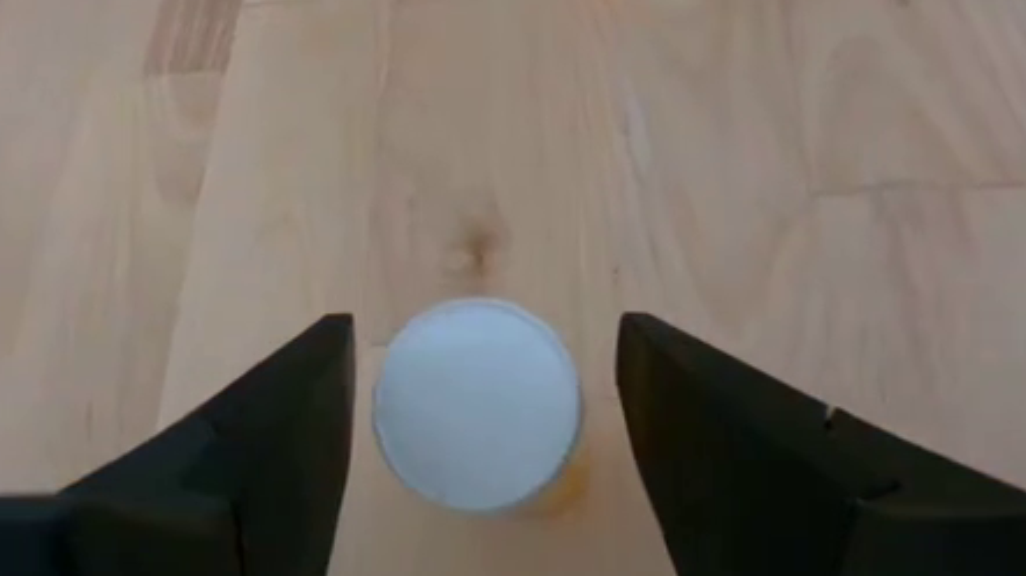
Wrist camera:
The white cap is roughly 2.6 centimeters across.
